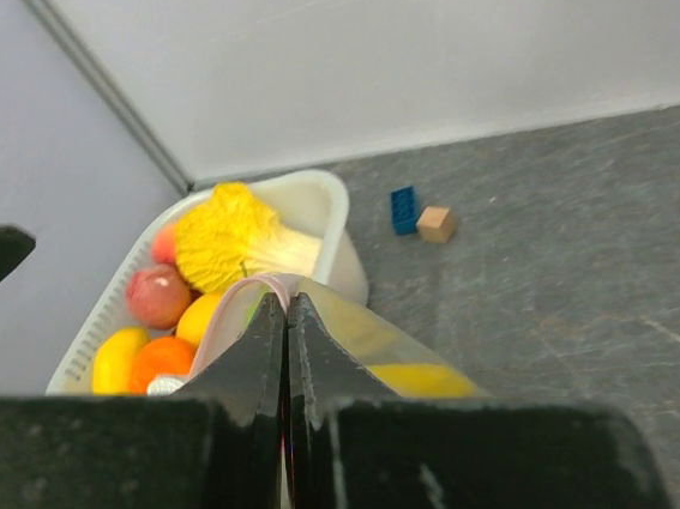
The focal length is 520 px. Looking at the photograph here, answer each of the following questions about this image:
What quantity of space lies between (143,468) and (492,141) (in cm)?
72.6

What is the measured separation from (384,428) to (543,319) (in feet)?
1.676

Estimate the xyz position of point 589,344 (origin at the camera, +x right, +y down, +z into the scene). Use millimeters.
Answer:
(216, 78, 473)

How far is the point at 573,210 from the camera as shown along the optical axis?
57.6 cm

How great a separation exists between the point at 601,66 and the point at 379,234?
0.325 meters

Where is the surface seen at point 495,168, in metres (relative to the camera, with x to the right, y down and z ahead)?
(0.193, -0.109, 0.667)

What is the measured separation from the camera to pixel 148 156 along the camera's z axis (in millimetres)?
957

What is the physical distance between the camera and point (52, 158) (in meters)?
0.788

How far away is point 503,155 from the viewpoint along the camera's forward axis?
2.229 feet

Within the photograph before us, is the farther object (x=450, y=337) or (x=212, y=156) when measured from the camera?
(x=212, y=156)

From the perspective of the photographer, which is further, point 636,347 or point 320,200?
point 320,200

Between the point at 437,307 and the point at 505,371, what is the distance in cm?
10.4

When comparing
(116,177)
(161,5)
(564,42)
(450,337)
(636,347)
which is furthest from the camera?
(116,177)

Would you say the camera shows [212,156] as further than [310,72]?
Yes

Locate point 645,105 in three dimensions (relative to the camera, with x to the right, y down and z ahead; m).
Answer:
(0.356, -0.175, 0.635)

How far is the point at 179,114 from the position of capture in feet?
2.926

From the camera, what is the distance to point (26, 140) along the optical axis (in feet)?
2.469

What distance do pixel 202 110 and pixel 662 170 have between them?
26.27 inches

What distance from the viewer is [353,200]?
744mm

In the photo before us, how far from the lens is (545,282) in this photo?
1.742 feet

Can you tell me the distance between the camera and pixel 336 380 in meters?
0.086

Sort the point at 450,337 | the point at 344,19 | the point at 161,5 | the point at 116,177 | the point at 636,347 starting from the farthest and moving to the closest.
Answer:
the point at 116,177 > the point at 161,5 > the point at 344,19 > the point at 450,337 > the point at 636,347

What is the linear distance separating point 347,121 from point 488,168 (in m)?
0.239
